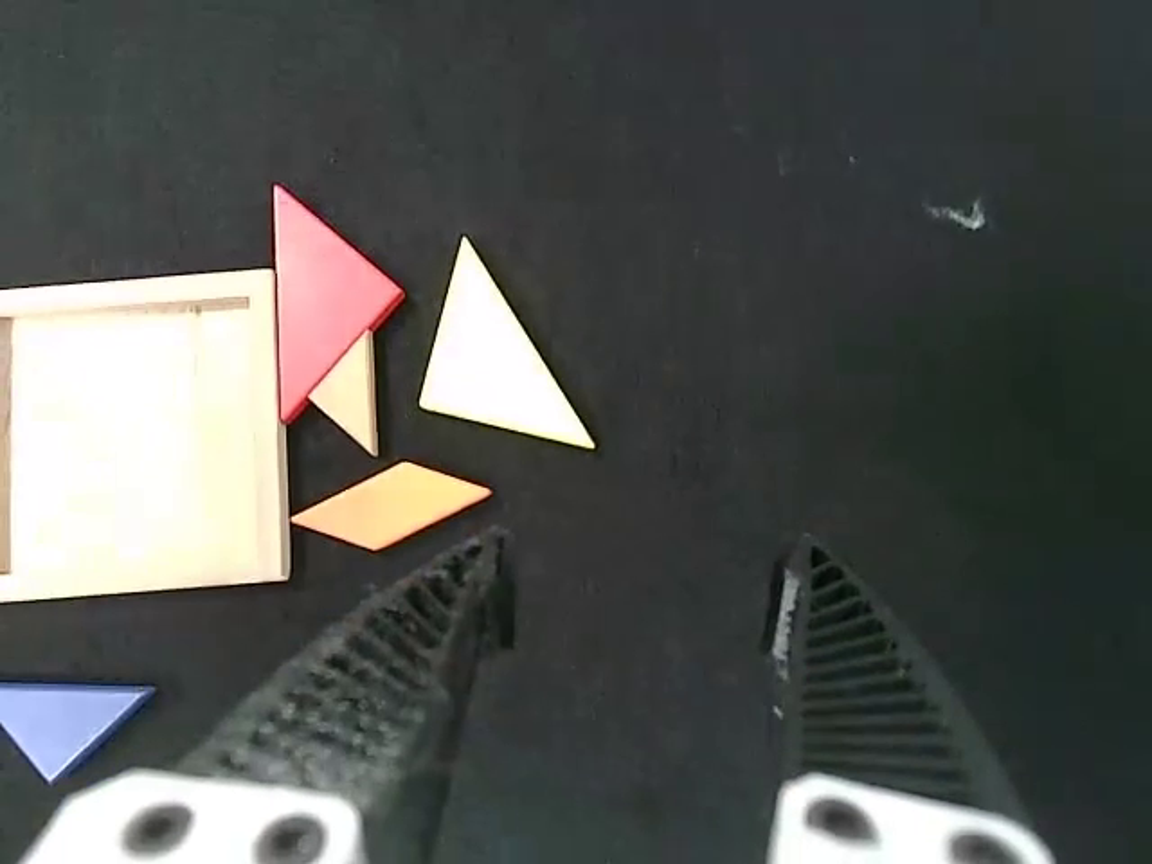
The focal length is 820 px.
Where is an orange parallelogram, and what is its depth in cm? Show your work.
Location: (393, 504)
Opposite edges: (376, 476), (406, 537)
Apparent size = √((406 - 376)² + (537 - 476)²) = 68 px
Real size ≈ 2.6 cm
Distance = focal length · real size / apparent size = 820 · 2.6 / 68 = 31.4 cm
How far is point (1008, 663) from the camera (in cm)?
29.2
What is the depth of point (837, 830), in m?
0.075
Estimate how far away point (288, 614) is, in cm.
30.4
